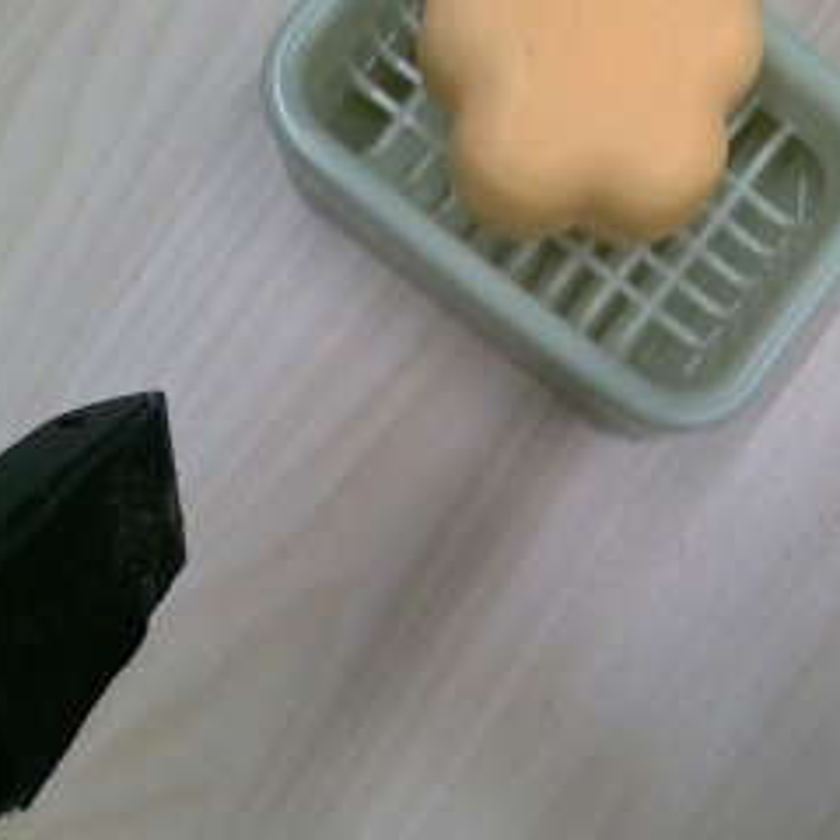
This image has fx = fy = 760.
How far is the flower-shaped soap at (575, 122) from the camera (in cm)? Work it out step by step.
Real size ≈ 5.0 cm
Edges: (453, 122), (726, 122)
Apparent size = 726 − 453 = 273 px
Distance = focal length × real size ÷ apparent size = 760 × 5.0 ÷ 273 = 13.9 cm
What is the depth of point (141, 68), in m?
0.181
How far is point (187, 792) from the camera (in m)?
0.178
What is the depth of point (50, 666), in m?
0.068
